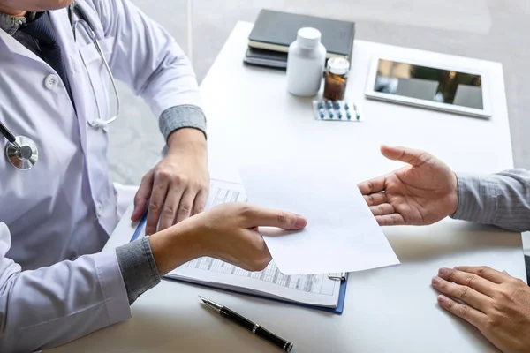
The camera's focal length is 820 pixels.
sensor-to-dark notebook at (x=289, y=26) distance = 4.9 ft
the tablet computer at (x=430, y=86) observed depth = 4.7 ft
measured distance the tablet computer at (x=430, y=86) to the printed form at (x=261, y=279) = 1.8 ft
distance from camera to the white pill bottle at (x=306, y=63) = 4.5 ft
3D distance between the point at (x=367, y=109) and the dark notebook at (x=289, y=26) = 0.8 ft
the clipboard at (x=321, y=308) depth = 3.4 ft
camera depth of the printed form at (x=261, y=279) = 3.5 ft
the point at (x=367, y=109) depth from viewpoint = 4.5 ft
